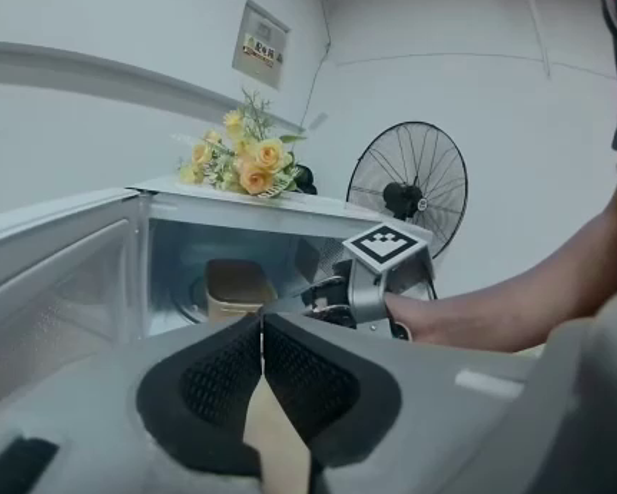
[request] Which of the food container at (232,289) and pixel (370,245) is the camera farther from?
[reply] The food container at (232,289).
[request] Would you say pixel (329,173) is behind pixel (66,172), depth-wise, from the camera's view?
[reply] Yes.
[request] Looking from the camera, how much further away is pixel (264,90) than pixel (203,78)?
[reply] 35.6 cm.
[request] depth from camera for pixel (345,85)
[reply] 149.9 cm.
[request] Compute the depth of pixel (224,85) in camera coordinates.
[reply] 99.0 cm.
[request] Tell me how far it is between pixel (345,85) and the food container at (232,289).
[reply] 186.2 cm.
